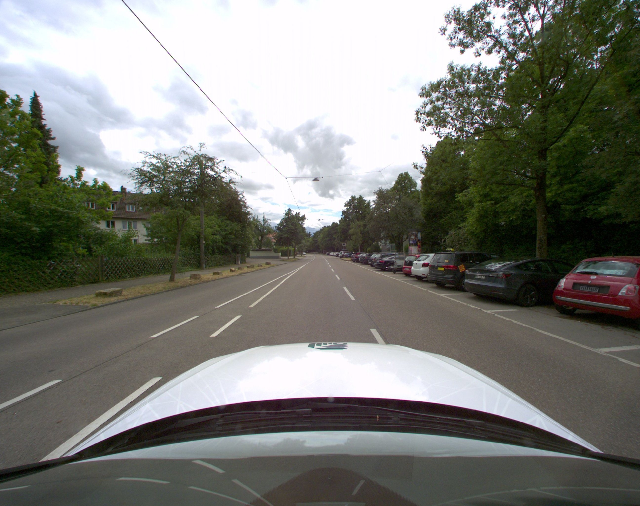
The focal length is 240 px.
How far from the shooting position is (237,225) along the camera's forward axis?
27240mm

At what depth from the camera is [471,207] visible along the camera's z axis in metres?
22.3

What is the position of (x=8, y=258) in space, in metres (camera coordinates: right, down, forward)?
(-10.86, 0.23, 8.22)

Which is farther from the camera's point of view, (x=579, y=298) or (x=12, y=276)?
(x=12, y=276)

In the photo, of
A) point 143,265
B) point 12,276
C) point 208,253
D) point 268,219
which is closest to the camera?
point 12,276

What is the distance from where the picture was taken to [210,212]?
86.8ft

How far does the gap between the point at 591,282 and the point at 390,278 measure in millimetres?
8959

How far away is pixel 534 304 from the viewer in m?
6.97

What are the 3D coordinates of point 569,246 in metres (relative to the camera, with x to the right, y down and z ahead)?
(15.12, -0.33, 14.78)

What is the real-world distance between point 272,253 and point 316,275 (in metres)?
41.0

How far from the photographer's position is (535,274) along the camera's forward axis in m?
7.04

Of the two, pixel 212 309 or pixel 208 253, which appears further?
pixel 208 253

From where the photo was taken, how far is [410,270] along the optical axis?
49.3 feet

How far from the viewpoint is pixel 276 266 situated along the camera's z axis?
27.4 m

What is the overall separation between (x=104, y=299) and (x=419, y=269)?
13178 mm

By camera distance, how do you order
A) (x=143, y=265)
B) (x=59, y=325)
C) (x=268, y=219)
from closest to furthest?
(x=59, y=325) < (x=143, y=265) < (x=268, y=219)

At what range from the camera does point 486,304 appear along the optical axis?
23.3 feet

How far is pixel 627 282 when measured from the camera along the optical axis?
498cm

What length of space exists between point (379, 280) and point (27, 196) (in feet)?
48.2

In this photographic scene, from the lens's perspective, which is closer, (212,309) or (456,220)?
(212,309)

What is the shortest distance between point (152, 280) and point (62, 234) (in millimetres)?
4068

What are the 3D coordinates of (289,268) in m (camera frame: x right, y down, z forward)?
(-3.53, 1.71, 24.26)

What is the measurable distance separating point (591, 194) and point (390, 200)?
18.2 metres
